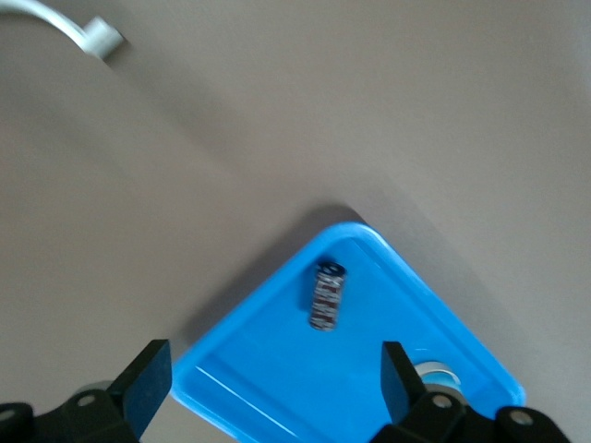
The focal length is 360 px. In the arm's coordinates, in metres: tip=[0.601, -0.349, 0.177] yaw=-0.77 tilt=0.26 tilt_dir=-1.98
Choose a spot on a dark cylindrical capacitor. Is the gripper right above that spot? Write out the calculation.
Dark cylindrical capacitor: at (331, 272)
Where the gripper would land: (268, 229)
Error right in the picture: about 0.056 m
Error up in the picture: about -0.038 m
Picture right, in the arm's axes = (cos(yaw), sin(yaw)) = (cos(-0.77), sin(-0.77)) = (0.718, -0.696)
Picture up, in the arm's axes = (-sin(yaw), cos(yaw)) = (0.696, 0.718)
Move = error right * picture right + error up * picture up = 0.056 * (0.718, -0.696) + (-0.038) * (0.696, 0.718) = (0.014, -0.066) m
New position = tip + move = (0.601, -0.349) + (0.014, -0.066) = (0.615, -0.415) m
Length of the move = sqrt(0.014^2 + (-0.066)^2) = 0.067 m
Lined up (within 0.02 m)? 0.067 >= 0.02, so no
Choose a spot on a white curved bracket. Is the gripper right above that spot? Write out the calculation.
White curved bracket: at (99, 39)
Where the gripper would land: (268, 229)
Error right in the picture: about -0.113 m
Error up in the picture: about 0.158 m
Picture right, in the arm's axes = (cos(yaw), sin(yaw)) = (cos(-0.77), sin(-0.77)) = (0.718, -0.696)
Picture up, in the arm's axes = (-sin(yaw), cos(yaw)) = (0.696, 0.718)
Move = error right * picture right + error up * picture up = -0.113 * (0.718, -0.696) + 0.158 * (0.696, 0.718) = (0.029, 0.192) m
New position = tip + move = (0.601, -0.349) + (0.029, 0.192) = (0.630, -0.157) m
Length of the move = sqrt(0.029^2 + 0.192^2) = 0.194 m
Lined up (within 0.02 m)? 0.194 >= 0.02, so no
